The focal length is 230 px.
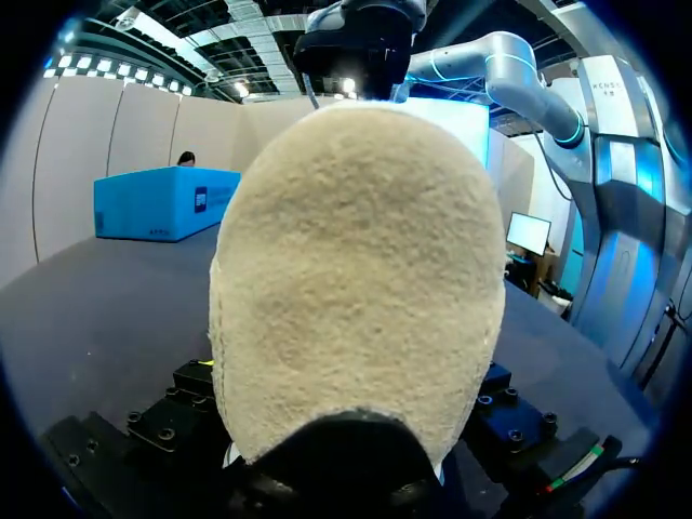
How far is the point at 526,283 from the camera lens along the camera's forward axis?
5.950 ft

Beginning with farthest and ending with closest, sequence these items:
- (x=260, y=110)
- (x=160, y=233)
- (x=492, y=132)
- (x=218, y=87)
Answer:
(x=218, y=87)
(x=260, y=110)
(x=492, y=132)
(x=160, y=233)

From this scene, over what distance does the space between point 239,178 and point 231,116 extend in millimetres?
2364

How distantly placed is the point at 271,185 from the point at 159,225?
43.7 cm

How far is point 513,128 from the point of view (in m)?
2.71

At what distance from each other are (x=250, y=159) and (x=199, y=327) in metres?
2.72

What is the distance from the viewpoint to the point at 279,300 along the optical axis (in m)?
0.04

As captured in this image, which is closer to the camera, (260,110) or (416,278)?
(416,278)

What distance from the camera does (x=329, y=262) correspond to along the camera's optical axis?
0.143 feet

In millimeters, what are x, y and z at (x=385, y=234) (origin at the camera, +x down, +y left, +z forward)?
(-6, -8, 43)

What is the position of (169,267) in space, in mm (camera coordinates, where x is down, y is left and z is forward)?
(4, 232, 238)

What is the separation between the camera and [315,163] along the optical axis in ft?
0.14

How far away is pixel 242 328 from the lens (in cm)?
4.5

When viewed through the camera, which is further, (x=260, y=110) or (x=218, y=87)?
(x=218, y=87)

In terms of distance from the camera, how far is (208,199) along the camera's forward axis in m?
0.45

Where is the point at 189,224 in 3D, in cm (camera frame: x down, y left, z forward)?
(-8.1, 31.3, 38.2)

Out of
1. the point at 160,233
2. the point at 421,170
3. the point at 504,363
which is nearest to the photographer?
the point at 421,170

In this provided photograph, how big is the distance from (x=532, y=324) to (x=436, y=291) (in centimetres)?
28.6

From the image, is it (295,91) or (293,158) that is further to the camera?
(295,91)

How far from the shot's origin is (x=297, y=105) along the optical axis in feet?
6.99

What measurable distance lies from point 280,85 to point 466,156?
571.6 cm

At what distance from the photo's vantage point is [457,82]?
243.0 cm

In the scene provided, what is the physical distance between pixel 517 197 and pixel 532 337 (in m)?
2.77
